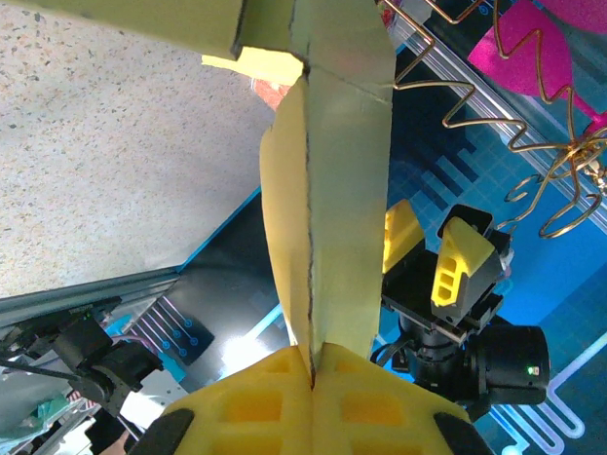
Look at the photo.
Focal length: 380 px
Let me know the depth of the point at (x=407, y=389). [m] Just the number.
0.069
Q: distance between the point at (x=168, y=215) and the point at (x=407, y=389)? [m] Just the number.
0.512
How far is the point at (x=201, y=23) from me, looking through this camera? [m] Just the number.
0.061
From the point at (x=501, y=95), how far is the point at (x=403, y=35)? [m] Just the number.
0.233
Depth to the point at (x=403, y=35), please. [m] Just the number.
0.706
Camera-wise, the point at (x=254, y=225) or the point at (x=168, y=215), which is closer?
point at (x=168, y=215)
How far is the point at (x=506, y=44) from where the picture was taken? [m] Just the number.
0.380
